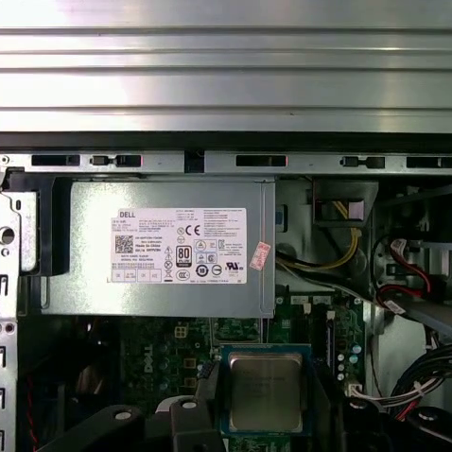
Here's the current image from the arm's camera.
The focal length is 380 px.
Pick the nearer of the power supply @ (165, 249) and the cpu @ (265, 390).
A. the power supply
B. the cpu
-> B
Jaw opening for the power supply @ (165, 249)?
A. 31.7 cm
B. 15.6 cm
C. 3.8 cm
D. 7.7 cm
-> D
